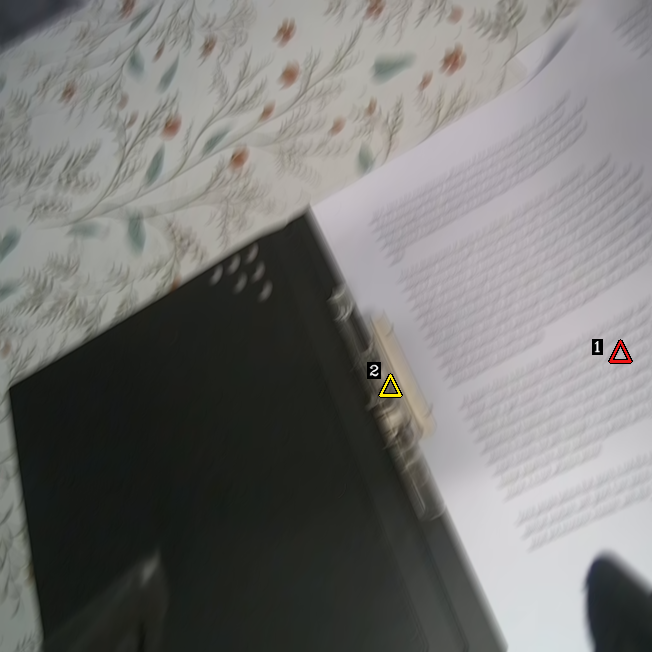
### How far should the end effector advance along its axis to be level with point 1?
0.145 m

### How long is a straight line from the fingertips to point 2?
0.157 m

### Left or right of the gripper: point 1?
right

